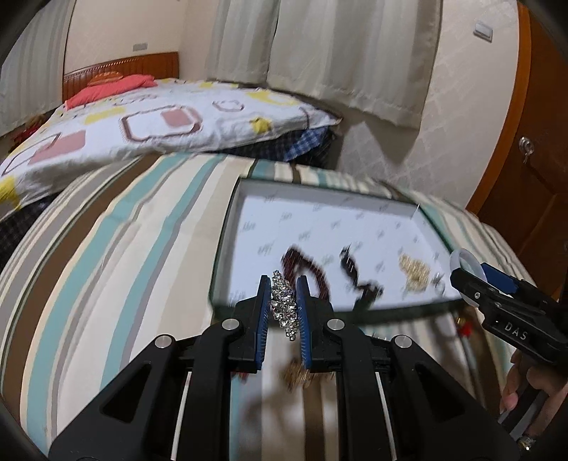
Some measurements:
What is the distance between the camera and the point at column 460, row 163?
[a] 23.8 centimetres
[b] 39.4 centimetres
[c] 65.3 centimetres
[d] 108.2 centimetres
c
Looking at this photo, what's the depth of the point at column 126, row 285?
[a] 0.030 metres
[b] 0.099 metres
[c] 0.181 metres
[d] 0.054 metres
c
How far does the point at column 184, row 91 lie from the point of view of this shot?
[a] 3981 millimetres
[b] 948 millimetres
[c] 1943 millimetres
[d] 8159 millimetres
b
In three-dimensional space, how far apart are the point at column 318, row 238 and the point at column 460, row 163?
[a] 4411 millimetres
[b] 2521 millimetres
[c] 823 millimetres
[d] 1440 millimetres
c
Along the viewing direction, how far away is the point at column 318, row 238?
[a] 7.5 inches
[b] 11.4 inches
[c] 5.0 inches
b
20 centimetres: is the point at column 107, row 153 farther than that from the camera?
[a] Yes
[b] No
a
